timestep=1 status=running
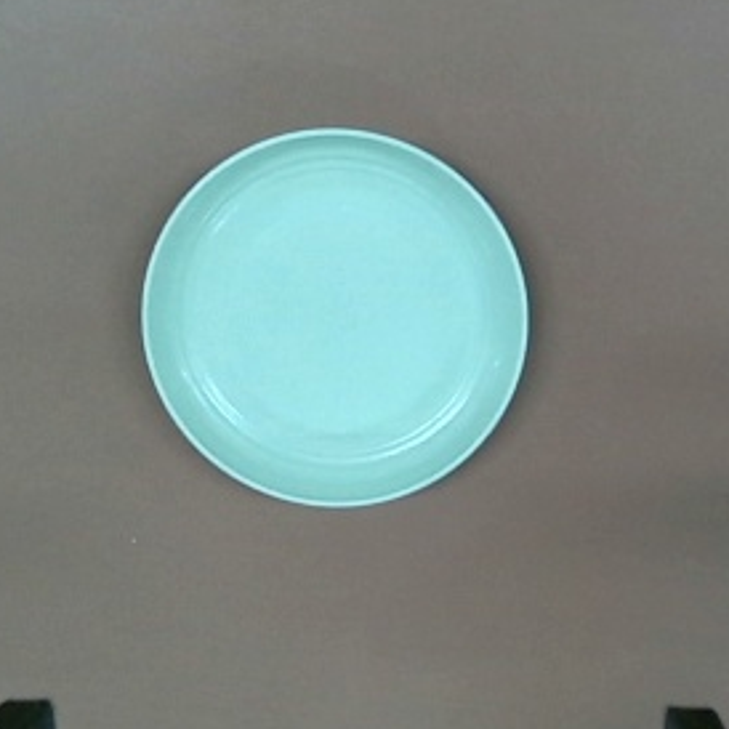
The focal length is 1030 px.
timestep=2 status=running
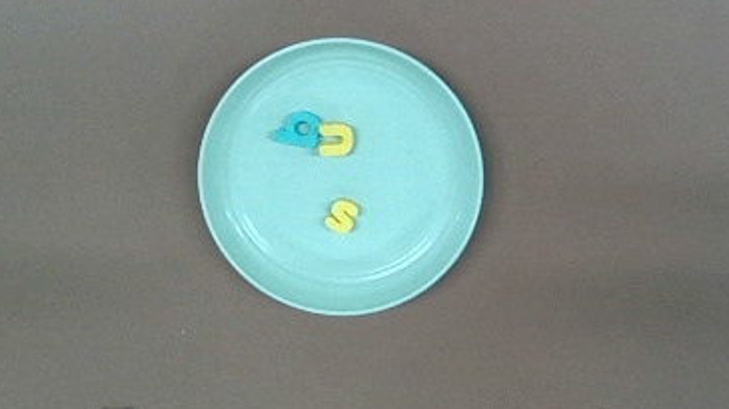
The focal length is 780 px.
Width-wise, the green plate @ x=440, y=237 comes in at 20.0cm.
